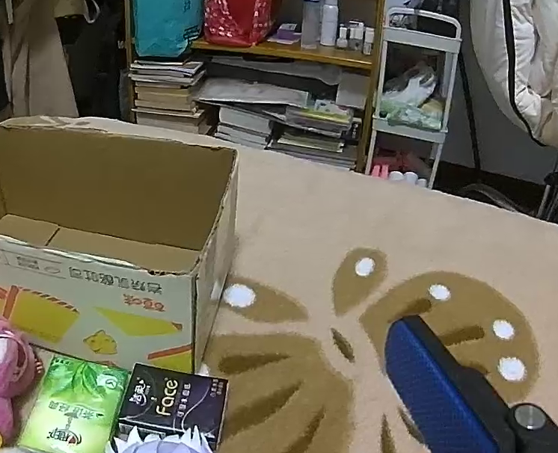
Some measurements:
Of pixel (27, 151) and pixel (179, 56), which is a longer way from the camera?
The more distant is pixel (179, 56).

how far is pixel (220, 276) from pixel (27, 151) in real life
~207 mm

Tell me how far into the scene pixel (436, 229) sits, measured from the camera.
I'd say 500 mm.

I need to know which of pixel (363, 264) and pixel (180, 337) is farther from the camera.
That would be pixel (363, 264).

